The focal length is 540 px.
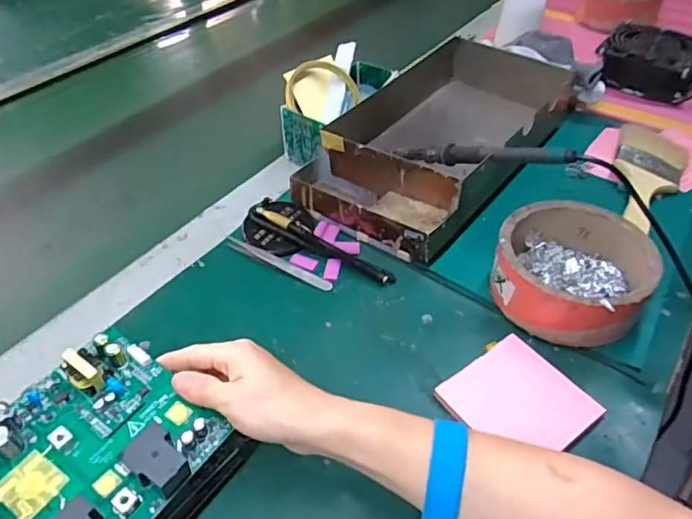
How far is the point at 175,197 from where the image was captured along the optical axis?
613 mm

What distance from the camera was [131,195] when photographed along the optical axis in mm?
613

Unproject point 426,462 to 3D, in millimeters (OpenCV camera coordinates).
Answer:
(45, 114, 300)

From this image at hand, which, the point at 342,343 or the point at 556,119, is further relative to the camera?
the point at 556,119

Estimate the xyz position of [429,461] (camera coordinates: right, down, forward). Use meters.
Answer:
(0.047, 0.113, 0.301)

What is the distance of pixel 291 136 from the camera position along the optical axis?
1.923 ft

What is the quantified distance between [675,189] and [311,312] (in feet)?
1.283

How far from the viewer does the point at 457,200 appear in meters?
0.477

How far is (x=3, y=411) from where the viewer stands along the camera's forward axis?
301 mm

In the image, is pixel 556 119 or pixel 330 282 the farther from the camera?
pixel 556 119

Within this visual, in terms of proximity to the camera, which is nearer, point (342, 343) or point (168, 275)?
point (342, 343)

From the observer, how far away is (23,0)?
99.7cm

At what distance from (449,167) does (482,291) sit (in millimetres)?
148

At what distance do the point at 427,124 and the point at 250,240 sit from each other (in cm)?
26.8

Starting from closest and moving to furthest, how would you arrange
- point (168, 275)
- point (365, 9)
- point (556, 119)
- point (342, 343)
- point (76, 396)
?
1. point (76, 396)
2. point (342, 343)
3. point (168, 275)
4. point (556, 119)
5. point (365, 9)

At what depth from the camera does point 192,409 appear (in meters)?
0.335

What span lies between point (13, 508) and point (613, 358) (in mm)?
409

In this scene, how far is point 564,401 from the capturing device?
38.7 cm

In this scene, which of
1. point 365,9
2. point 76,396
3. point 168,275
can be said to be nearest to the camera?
point 76,396

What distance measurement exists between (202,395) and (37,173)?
44.9 cm

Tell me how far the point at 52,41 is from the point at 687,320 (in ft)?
3.143

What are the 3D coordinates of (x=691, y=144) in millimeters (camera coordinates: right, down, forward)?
(396, -132, 614)

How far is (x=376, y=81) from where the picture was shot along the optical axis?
63.9cm
